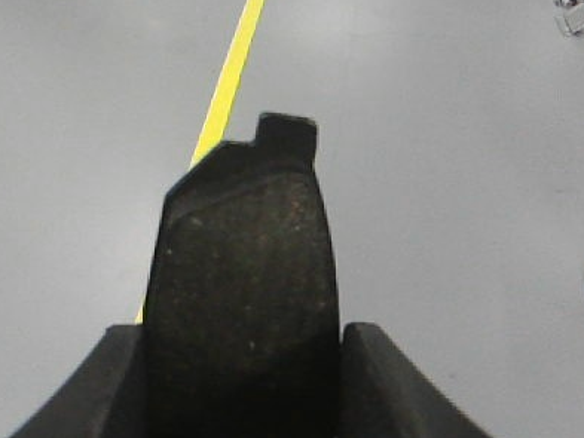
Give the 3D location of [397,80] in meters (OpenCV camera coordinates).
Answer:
(0.284, -0.374, 1.999)

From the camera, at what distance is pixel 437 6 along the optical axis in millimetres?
2307

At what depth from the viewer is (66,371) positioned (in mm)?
1285

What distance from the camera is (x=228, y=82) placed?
1.971 m

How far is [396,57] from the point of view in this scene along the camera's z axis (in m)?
2.086

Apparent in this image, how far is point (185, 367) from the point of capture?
0.410 feet

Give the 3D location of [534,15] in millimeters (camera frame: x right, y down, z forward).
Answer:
(728, -617, 2266)

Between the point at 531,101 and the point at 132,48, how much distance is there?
110.5cm

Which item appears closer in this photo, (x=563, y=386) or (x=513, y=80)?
(x=563, y=386)

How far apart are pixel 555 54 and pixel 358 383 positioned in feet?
7.127

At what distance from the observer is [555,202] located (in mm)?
1658

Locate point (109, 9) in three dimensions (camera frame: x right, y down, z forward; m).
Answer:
(-0.577, -0.664, 2.278)

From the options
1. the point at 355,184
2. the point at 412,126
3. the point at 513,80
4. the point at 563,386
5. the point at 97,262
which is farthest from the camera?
the point at 513,80

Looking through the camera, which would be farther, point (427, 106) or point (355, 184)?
point (427, 106)

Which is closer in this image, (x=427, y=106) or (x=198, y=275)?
(x=198, y=275)

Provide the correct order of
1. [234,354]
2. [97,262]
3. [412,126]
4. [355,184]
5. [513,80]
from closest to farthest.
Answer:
[234,354], [97,262], [355,184], [412,126], [513,80]

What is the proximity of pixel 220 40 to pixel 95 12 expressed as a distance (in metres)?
0.444

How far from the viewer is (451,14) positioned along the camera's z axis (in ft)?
7.441

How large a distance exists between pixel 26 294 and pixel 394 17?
1.409 metres

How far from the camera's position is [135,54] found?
2082mm

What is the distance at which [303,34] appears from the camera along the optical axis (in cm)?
216.9

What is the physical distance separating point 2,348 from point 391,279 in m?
0.750
